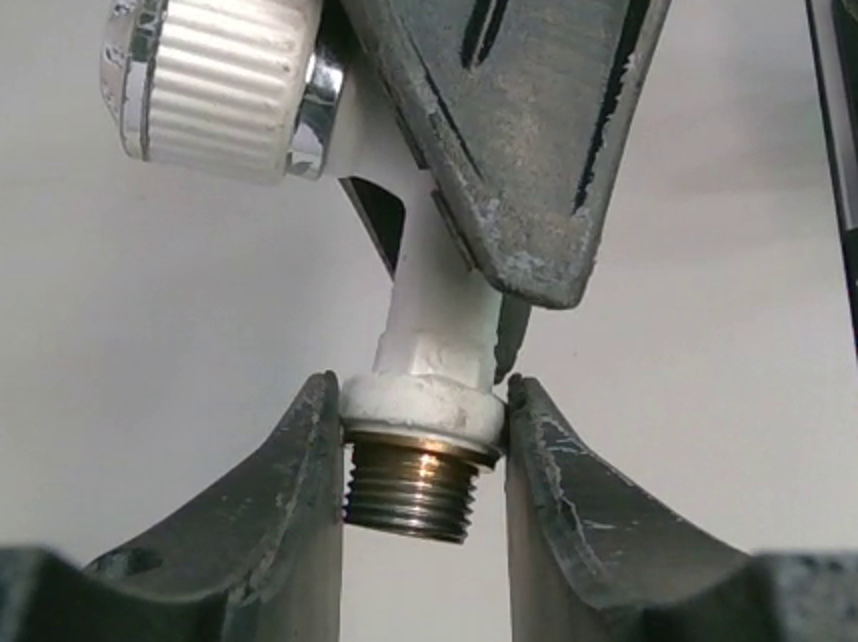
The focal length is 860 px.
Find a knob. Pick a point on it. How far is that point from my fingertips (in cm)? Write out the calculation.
Where the fingertips would meet: pixel (431, 396), depth ≈ 14.9 cm
Knob: pixel (221, 65), depth ≈ 13.0 cm
Forward = object depth - fingertip depth = 13.0 - 14.9 = -1.9 cm
Right of the fingertips ≈ -3.2 cm
Down from the fingertips ≈ -5.2 cm
Straight-line distance = sqrt(forward^2 + right^2 + down^2) = sqrt((-1.9)^2 + (-3.2)^2 + (-5.2)^2) = 6.4 cm
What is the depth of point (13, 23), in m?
0.73
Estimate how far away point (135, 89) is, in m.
0.13
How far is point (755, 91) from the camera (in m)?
0.50
